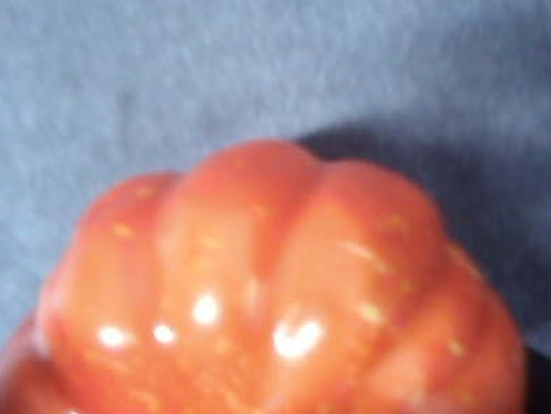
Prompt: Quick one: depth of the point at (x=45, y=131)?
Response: 12.8 cm

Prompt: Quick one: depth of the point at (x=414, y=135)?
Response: 11.9 cm

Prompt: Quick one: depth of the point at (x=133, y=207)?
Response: 8.9 cm

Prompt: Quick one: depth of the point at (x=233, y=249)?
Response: 7.9 cm

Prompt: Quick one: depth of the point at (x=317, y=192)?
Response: 8.6 cm

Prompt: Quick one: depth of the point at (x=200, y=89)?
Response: 12.2 cm

